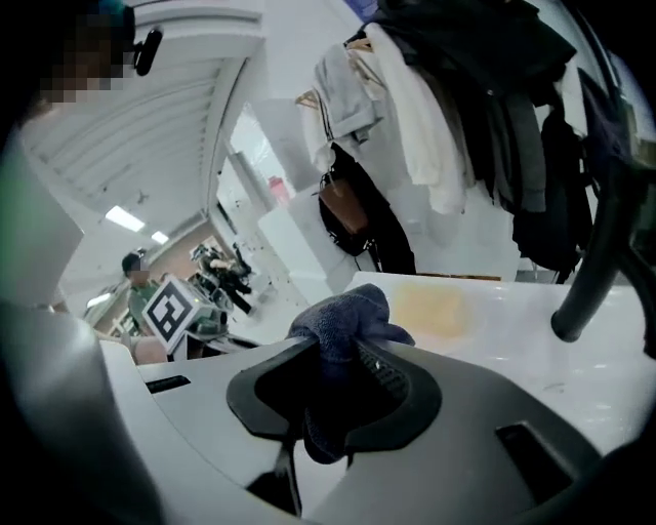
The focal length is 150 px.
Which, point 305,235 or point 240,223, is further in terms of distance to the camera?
point 240,223

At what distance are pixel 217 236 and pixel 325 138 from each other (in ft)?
17.495

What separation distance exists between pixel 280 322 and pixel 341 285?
1.401 metres

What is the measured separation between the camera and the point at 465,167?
0.468 metres

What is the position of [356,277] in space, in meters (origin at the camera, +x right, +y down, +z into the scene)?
(0.045, 0.033, 0.327)

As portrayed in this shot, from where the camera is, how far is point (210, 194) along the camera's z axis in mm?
3104

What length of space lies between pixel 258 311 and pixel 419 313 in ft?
9.427

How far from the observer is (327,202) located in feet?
2.339

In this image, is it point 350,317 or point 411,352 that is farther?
point 350,317

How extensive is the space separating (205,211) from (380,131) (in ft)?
18.234

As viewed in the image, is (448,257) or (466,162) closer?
(466,162)

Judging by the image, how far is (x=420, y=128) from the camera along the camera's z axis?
299mm

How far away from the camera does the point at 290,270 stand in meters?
1.274

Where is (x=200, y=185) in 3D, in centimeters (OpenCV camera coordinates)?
(-307.6, -175.6, 266.3)

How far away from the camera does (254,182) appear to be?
1024mm

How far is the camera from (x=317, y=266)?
3.100 feet

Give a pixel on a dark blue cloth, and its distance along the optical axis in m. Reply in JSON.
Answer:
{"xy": [344, 320], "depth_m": 0.100}

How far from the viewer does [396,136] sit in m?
0.647
